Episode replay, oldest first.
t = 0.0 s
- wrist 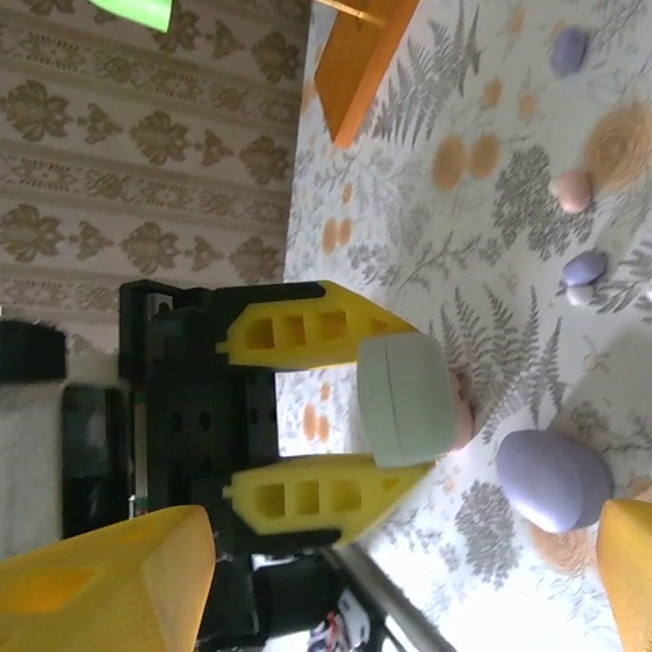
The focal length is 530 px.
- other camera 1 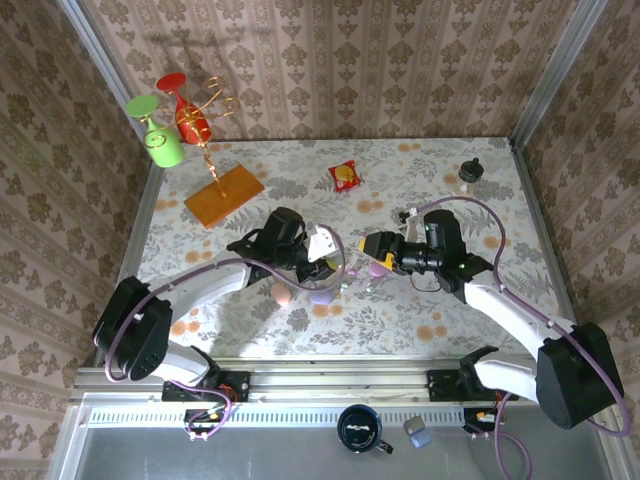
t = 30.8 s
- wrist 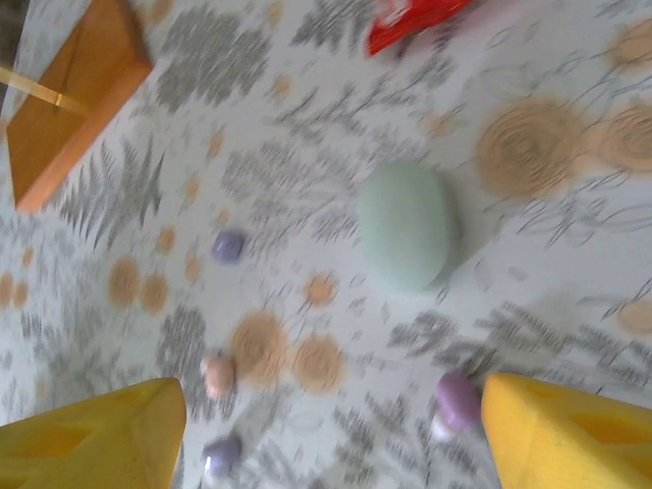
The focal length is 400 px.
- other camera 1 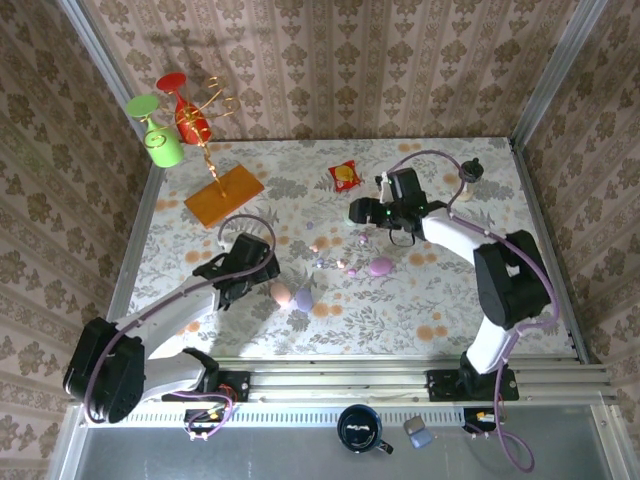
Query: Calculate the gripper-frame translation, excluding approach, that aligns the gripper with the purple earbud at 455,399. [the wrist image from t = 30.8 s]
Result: 0.050m to the right, 0.051m down.
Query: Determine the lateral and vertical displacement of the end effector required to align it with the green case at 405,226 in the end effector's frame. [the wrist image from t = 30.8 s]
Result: 0.032m to the right, 0.008m up.
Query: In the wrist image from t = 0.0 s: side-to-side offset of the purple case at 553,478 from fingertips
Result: 0.071m to the right.
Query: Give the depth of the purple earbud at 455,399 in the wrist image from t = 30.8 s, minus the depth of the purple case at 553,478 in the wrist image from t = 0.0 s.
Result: -0.086m.
